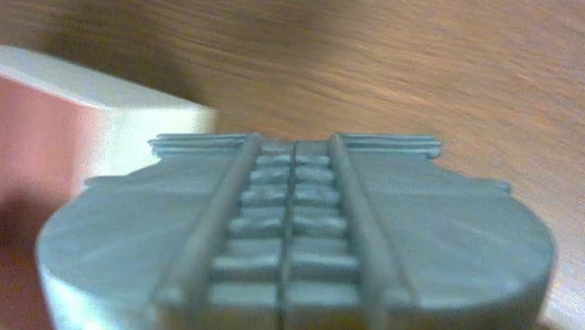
### Give the depth of pixel (577, 56) relative to the camera. Use meters.
0.183

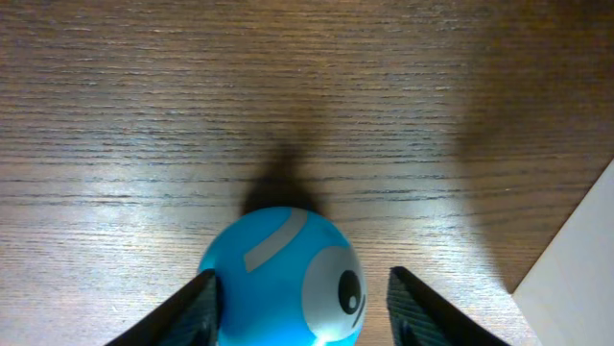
### Give the depth of pixel (367, 92) relative to the camera. Use meters.
0.102

